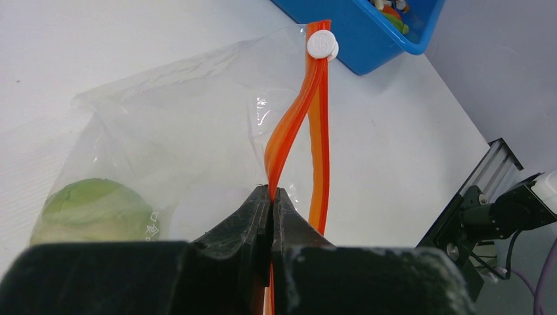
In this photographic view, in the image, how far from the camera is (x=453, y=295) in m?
0.03

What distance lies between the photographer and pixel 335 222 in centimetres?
42.3

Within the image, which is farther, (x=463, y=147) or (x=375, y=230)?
(x=463, y=147)

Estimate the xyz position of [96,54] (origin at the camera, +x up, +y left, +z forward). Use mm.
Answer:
(135, 234, 355)

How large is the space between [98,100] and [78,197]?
11.8 cm

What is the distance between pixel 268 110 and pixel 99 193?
0.811ft

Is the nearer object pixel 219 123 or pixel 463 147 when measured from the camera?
pixel 219 123

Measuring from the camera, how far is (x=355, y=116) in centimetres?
51.6

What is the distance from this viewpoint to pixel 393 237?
46.2 cm

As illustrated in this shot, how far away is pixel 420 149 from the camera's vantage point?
1.853 feet

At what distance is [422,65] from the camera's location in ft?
2.21

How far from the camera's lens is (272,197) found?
0.425ft

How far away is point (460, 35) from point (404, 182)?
1.314ft

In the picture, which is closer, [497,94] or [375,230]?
[375,230]

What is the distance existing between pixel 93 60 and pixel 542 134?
890 millimetres

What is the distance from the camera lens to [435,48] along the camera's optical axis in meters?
0.70

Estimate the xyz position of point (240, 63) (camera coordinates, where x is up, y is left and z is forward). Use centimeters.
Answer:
(15.3, 6.6, 44.6)

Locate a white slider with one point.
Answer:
[320, 44]
